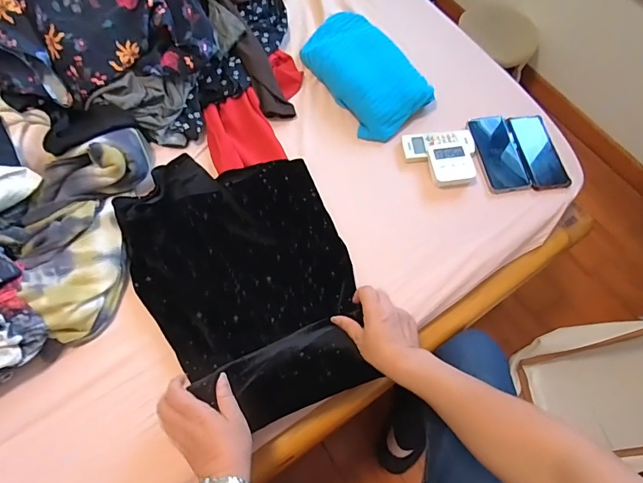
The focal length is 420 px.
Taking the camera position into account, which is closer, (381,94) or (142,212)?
(142,212)

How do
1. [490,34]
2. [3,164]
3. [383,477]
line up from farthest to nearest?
1. [490,34]
2. [383,477]
3. [3,164]

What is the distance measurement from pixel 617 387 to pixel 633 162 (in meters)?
0.72

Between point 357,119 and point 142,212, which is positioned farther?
point 357,119

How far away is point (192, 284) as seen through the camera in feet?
2.11

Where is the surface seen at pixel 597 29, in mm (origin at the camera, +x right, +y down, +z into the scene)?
(875, -664, 1336)

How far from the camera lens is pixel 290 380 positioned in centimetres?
55.8

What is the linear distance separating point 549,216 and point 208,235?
0.60m

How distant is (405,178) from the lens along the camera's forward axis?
0.77 m

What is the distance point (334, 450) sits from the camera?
1.01 metres

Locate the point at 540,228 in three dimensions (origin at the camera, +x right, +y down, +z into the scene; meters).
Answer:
(0.394, -0.021, 0.738)

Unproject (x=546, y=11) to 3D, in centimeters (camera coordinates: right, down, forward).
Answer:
(76.7, -77.5, 144.4)

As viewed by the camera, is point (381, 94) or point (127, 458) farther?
point (381, 94)

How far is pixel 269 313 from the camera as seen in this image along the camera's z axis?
0.64 m

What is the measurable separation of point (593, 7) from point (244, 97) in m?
1.17

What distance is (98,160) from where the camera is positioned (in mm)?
669

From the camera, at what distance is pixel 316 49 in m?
0.86

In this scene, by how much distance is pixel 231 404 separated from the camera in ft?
1.78

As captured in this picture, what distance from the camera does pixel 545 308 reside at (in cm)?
120.1

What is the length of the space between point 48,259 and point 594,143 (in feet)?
5.07

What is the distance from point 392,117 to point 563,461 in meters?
0.61

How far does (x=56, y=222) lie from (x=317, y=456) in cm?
76.7

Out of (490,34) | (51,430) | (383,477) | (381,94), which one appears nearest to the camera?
(51,430)
